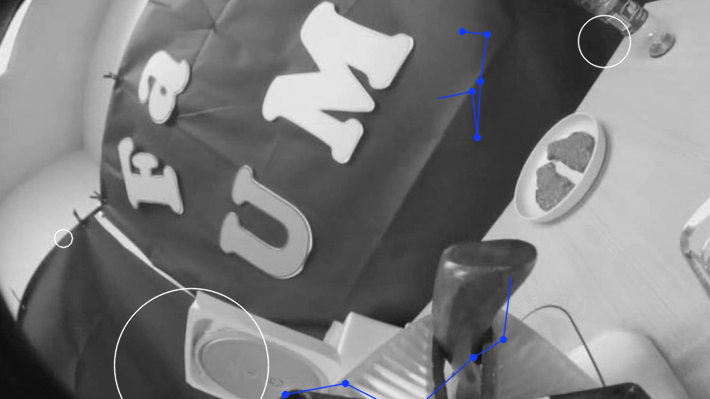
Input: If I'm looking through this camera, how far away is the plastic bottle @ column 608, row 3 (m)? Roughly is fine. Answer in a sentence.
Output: The plastic bottle @ column 608, row 3 sits 0.25 meters from the camera.
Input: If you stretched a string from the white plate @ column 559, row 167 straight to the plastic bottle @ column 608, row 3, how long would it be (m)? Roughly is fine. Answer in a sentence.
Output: The white plate @ column 559, row 167 and the plastic bottle @ column 608, row 3 are 0.33 meters apart.
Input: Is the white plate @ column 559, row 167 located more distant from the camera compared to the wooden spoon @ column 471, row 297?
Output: yes
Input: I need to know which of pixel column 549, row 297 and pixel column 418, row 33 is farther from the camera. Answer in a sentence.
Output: Of pixel column 549, row 297 and pixel column 418, row 33, the one sitting further away is pixel column 418, row 33.
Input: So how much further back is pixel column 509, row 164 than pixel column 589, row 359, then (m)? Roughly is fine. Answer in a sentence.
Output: The additional distance from the camera to pixel column 509, row 164, beyond pixel column 589, row 359, is 0.43 meters.
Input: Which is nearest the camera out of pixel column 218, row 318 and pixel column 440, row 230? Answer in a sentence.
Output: Between pixel column 218, row 318 and pixel column 440, row 230, the lens is nearest to pixel column 218, row 318.
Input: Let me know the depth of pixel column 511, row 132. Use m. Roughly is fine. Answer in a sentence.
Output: Relative to the camera, pixel column 511, row 132 sits at a depth of 0.62 meters.
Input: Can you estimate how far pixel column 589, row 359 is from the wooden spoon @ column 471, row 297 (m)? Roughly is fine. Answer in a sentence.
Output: distance from the wooden spoon @ column 471, row 297 to pixel column 589, row 359 is roughly 0.27 meters
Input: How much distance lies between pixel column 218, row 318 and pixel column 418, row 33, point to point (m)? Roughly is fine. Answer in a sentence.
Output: The 3D distance between pixel column 218, row 318 and pixel column 418, row 33 comes to 0.69 meters.
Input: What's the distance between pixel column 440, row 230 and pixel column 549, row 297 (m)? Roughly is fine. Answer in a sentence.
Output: The distance from pixel column 440, row 230 to pixel column 549, row 297 is 0.41 meters.
